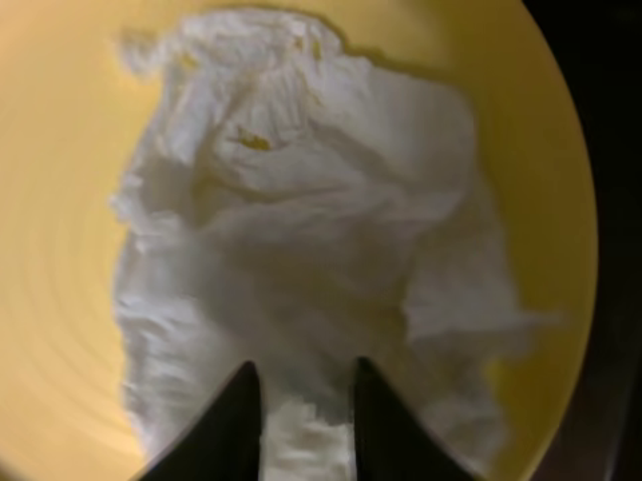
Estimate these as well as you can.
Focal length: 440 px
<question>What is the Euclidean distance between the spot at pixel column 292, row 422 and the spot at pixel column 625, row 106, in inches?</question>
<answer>4.5 in</answer>
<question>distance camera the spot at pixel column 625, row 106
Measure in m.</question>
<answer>0.113 m</answer>
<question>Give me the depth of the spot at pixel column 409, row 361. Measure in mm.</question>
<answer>100 mm</answer>
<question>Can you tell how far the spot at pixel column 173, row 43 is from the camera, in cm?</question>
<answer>10.2 cm</answer>
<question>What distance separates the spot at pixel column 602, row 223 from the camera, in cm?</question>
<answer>11.3 cm</answer>
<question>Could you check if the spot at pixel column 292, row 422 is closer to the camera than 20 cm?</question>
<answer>yep</answer>
